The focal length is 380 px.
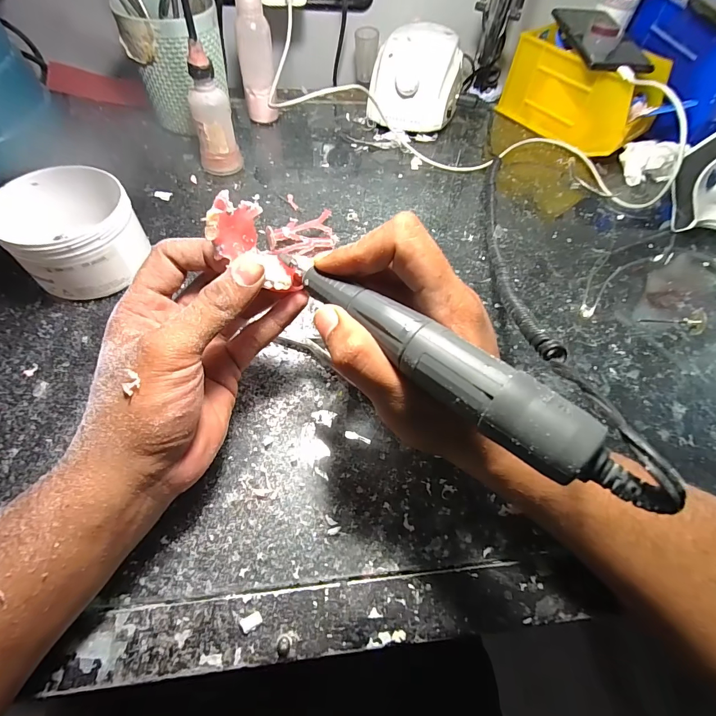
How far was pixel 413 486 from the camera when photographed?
24.7cm

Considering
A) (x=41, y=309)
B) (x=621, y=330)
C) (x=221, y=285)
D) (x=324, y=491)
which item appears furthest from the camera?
(x=621, y=330)

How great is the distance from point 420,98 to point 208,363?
0.42 metres

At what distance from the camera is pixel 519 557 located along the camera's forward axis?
23.1 centimetres

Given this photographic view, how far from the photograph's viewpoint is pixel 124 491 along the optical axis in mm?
171

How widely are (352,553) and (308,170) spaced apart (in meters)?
0.39

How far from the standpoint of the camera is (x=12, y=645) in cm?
15.4

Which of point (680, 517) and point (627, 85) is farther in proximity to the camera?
point (627, 85)

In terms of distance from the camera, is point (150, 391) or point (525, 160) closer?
point (150, 391)

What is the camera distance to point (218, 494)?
0.774ft

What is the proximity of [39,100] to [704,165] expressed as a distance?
0.68m

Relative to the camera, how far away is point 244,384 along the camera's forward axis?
0.905 ft

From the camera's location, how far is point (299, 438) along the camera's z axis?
10.21 inches

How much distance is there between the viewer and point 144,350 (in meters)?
0.17

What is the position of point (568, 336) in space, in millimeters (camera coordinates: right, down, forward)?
(182, -19, 326)

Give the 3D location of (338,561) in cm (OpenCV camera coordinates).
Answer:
(-1.2, 12.0, 22.1)

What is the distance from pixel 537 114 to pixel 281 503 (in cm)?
56.5

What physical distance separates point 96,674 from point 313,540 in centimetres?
12.2

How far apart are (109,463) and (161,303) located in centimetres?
8.7

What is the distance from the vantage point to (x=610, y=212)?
0.43 meters

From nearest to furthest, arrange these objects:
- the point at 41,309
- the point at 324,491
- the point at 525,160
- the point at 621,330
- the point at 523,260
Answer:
1. the point at 324,491
2. the point at 41,309
3. the point at 621,330
4. the point at 523,260
5. the point at 525,160

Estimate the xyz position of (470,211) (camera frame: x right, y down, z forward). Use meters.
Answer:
(0.122, -0.159, 0.408)

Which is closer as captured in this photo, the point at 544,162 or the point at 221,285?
the point at 221,285
